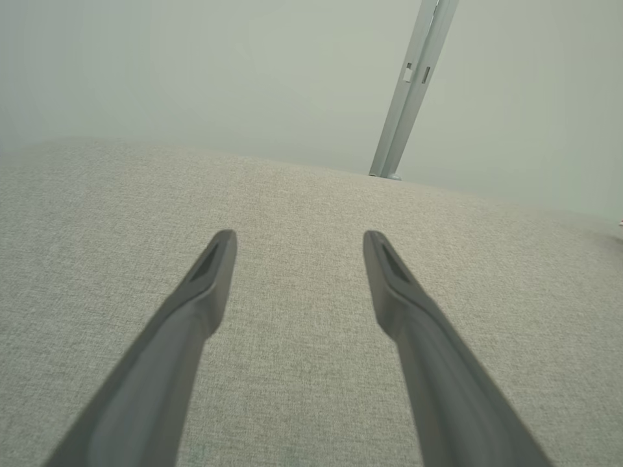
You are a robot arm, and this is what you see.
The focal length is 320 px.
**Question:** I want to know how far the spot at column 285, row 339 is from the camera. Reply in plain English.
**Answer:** Estimated at 0.214 meters.

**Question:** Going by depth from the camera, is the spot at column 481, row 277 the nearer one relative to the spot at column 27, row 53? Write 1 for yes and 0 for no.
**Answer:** 1

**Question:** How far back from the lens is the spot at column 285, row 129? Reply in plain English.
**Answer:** The camera is 0.740 meters from the spot at column 285, row 129.

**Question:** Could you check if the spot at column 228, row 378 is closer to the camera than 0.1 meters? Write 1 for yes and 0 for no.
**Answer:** 0

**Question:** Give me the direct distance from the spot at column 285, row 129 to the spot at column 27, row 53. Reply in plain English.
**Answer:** Roughly 0.584 meters.

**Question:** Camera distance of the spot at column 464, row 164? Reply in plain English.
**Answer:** Depth: 0.820 meters.

